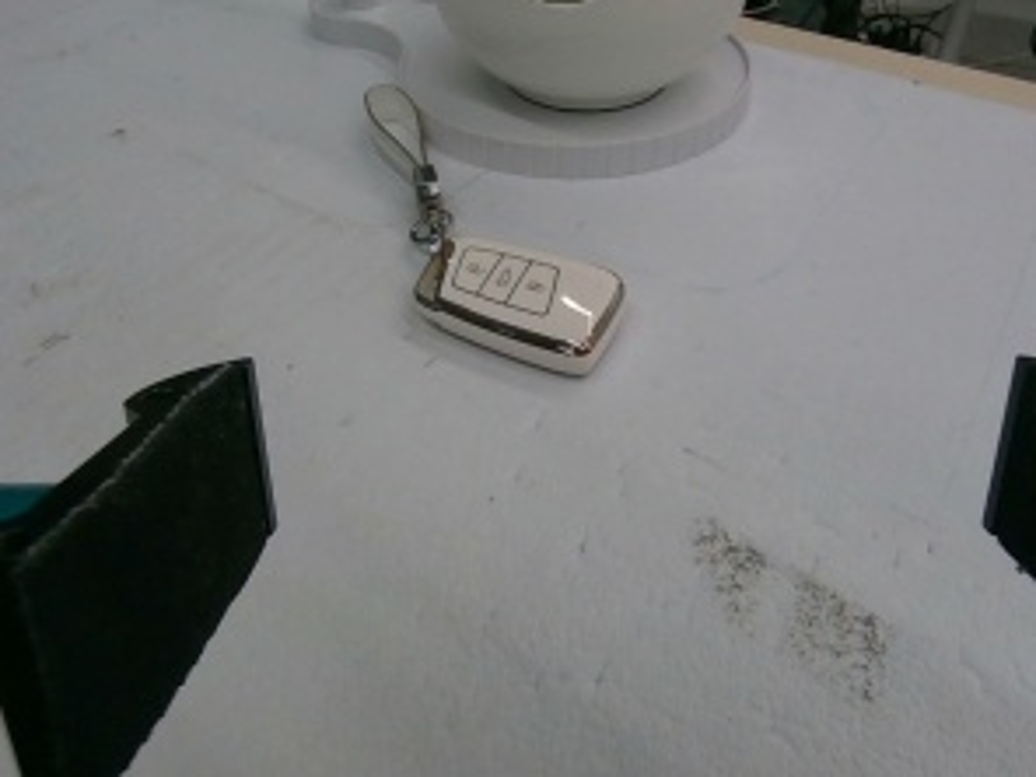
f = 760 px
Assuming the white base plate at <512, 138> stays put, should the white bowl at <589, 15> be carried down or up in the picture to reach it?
Down

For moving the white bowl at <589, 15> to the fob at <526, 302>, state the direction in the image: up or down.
Down

